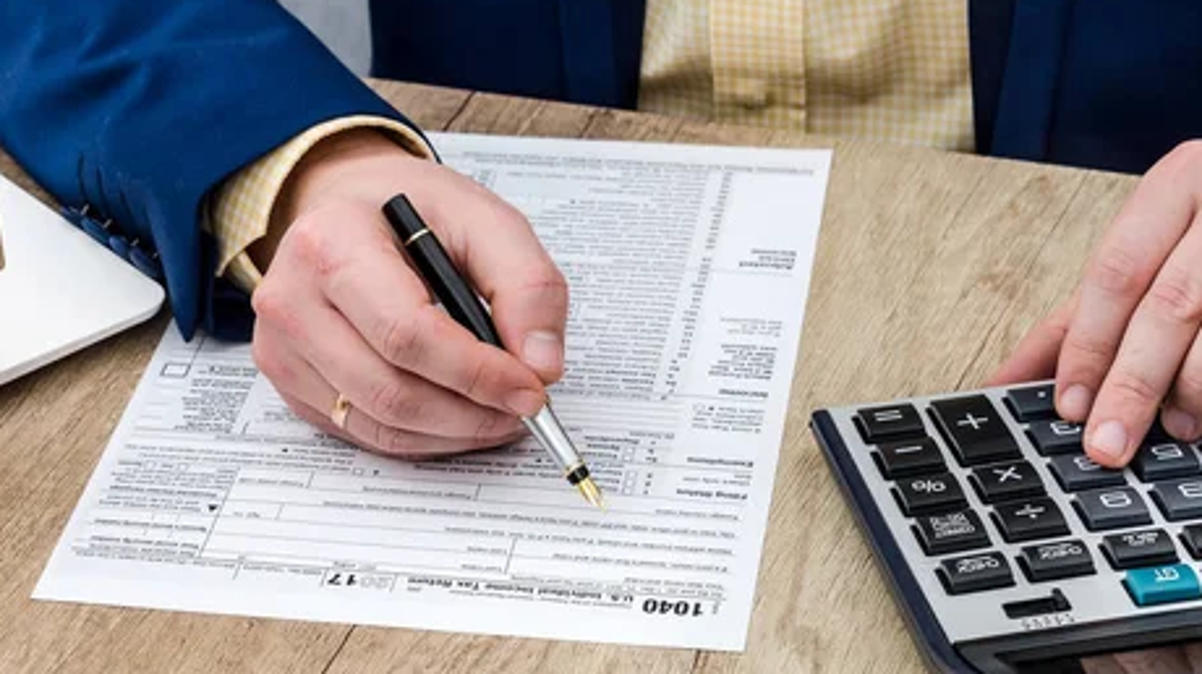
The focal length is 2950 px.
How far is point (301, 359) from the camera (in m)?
0.967
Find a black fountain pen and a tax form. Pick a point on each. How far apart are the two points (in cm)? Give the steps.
Black fountain pen: at (482, 330), depth: about 94.8 cm
Tax form: at (505, 513), depth: about 93.0 cm
Offset in the image plane: about 5.8 cm
Depth offset = 94.8 - 93.0 = 1.8 cm
Distance = sqrt(offset in the image plane^2 + depth offset^2) = sqrt(5.8^2 + 1.8^2) = 6.1 cm
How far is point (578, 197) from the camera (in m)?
1.088
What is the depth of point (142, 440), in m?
0.972
